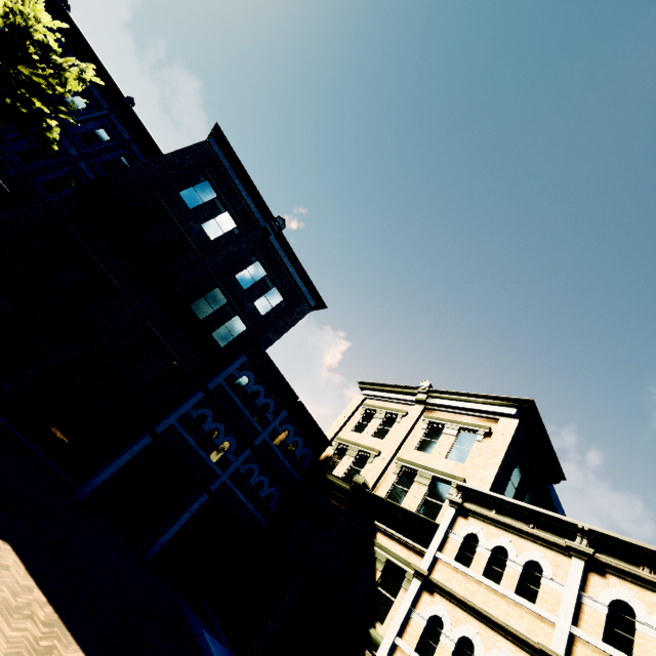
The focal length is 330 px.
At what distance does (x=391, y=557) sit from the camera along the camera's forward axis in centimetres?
1296

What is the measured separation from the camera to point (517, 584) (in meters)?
9.84

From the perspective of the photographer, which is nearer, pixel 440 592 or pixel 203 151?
pixel 440 592

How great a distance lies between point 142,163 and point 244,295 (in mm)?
7786

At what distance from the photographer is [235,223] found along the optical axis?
1845 cm

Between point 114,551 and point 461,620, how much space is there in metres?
11.9

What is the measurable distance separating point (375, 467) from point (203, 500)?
8.62 m

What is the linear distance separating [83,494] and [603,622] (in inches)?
682

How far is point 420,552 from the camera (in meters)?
12.7

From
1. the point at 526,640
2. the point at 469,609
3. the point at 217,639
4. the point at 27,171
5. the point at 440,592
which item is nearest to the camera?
the point at 526,640

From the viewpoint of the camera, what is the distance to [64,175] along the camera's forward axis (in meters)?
17.2

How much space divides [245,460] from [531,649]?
13053 mm

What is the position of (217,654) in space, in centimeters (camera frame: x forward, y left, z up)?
(1184, 398, -1179)

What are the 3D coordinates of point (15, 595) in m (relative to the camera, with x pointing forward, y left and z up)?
(6.16, 5.86, -5.01)

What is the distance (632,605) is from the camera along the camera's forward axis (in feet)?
27.2

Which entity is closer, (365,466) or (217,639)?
(217,639)

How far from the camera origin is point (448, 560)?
1125 cm

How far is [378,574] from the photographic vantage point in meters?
12.8

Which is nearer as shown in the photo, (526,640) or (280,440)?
(526,640)

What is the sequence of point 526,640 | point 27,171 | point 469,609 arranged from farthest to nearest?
point 27,171 > point 469,609 > point 526,640

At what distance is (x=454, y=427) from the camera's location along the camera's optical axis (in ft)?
55.1

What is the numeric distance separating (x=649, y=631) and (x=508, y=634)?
3159 mm

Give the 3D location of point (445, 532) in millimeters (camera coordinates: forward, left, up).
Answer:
(12023, -4302, -7496)
